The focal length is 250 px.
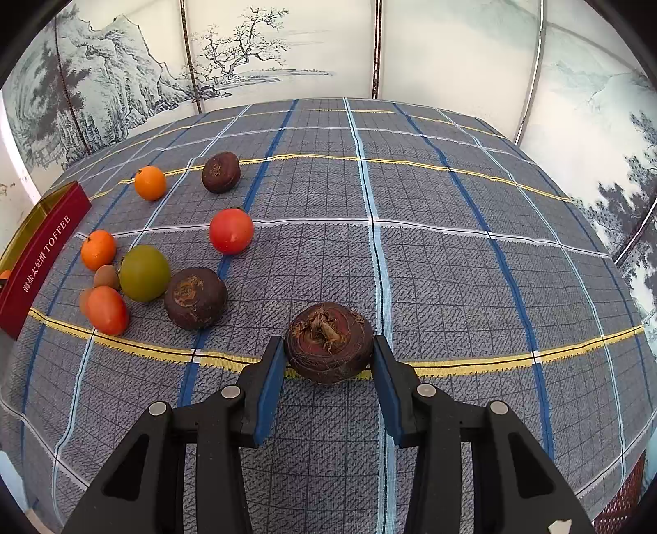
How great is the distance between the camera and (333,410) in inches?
4.26

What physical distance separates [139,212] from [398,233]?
26.1 centimetres

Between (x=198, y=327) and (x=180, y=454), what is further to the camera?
(x=198, y=327)

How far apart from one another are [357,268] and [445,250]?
6.9 cm

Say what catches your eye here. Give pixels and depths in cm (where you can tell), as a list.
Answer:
- brown water chestnut (329, 343)
- red tomato (231, 231): 15.2 cm
- green fruit (145, 273): 12.7 cm

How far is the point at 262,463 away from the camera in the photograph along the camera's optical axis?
9.1cm

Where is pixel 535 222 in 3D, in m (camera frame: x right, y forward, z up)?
(0.222, 0.196, 0.060)

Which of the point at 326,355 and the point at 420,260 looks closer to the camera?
the point at 326,355

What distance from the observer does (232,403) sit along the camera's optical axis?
6.8 cm

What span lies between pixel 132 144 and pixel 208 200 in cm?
45.1

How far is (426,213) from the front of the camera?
19.6 centimetres

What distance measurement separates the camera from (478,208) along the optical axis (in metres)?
0.203

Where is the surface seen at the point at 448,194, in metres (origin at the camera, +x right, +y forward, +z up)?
(0.119, 0.216, 0.083)

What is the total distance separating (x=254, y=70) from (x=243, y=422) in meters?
0.725

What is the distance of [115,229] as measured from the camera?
199 mm

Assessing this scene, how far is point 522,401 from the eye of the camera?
101 mm

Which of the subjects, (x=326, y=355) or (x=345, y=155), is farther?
(x=345, y=155)

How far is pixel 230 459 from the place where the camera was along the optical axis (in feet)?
0.155
